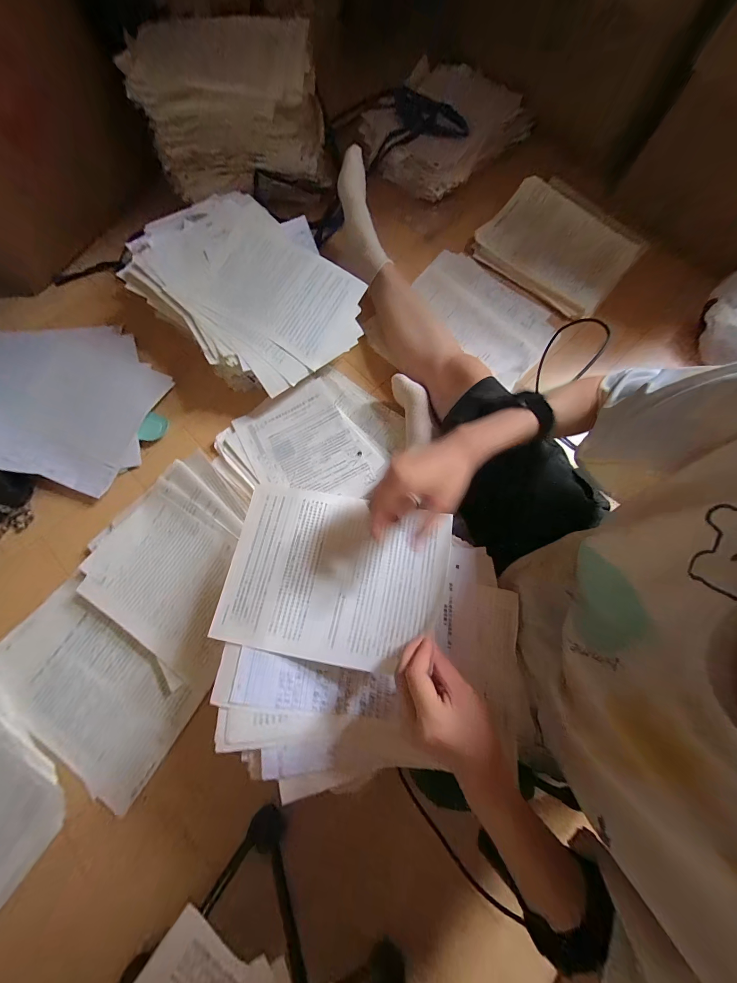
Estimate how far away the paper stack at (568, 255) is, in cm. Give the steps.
Opposite edges: (496, 212), (612, 290)
Real size ~ 30.3 cm
Size in pixels = sqrt((612 - 496)**2 + (290 - 212)**2) = 140 px
Focal length ~ 310 px
Distance from the camera = focal length * real size / size in pixels = 310 * 30.3 / 140 = 67.1 cm
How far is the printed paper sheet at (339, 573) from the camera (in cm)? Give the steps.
Opposite edges: (230, 563), (442, 605)
Real size ~ 25.4 cm
Size in pixels = sqrt((442 - 230)**2 + (605 - 563)**2) = 216 px
Distance from the camera = focal length * real size / size in pixels = 310 * 25.4 / 216 = 36.5 cm
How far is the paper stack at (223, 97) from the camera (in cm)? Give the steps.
Opposite edges: (128, 97), (317, 97)
Real size ~ 37.7 cm
Size in pixels = 317 - 128 = 189 px
Distance from the camera = focal length * real size / size in pixels = 310 * 37.7 / 189 = 61.8 cm
